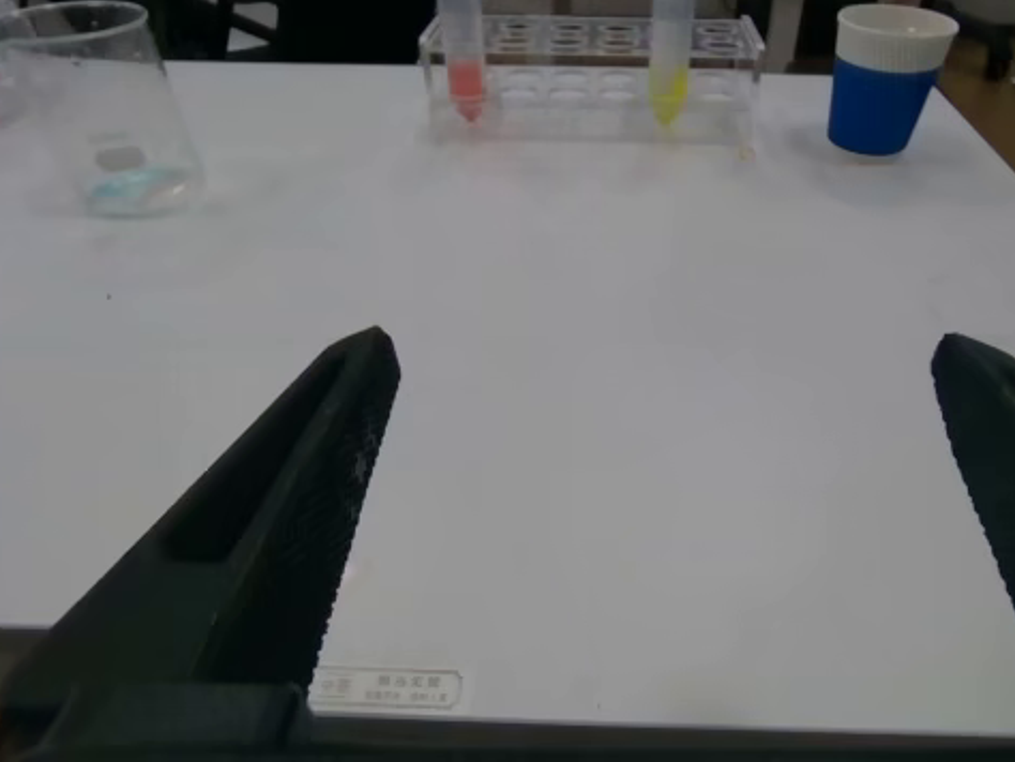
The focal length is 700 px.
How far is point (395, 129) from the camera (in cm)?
53.6
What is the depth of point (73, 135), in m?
0.39
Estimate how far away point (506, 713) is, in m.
0.22
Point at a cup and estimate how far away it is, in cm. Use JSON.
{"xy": [891, 37], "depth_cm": 44.9}
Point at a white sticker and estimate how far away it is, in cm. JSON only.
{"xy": [384, 690], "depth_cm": 22.3}
